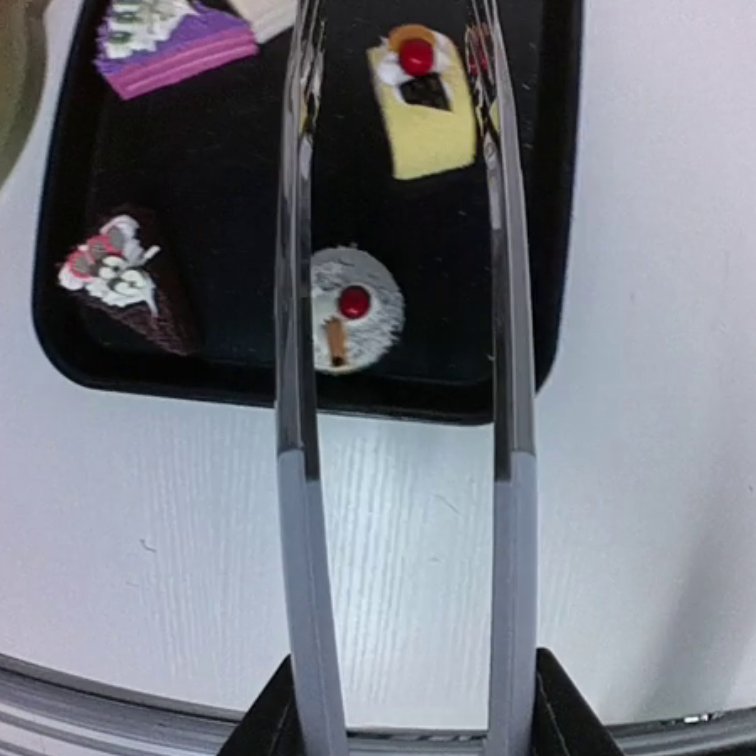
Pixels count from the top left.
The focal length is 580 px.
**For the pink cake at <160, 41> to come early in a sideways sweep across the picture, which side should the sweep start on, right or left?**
left

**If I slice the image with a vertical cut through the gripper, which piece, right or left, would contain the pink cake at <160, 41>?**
left

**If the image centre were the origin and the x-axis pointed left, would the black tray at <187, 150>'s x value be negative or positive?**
positive

